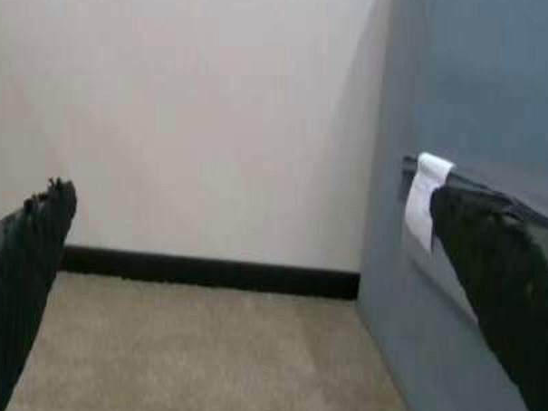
Which is the closer of the two, the point at 502,66 or the point at 312,184?
=> point at 502,66
Judge whether the point at 226,101 lies more than 400 mm away from the camera.
=> Yep.
Does the point at 242,207 or the point at 443,342 sit farther from the camera?
=> point at 242,207
Report the point-to-point distance between the point at 193,118 and the point at 502,66. I need it in mm.
=> 559
Check whether the distance from the camera to the point at 127,285 exceeds 680 mm.
=> Yep.
So how far away from us is the point at 193,118 in this picture in mm?
=> 896
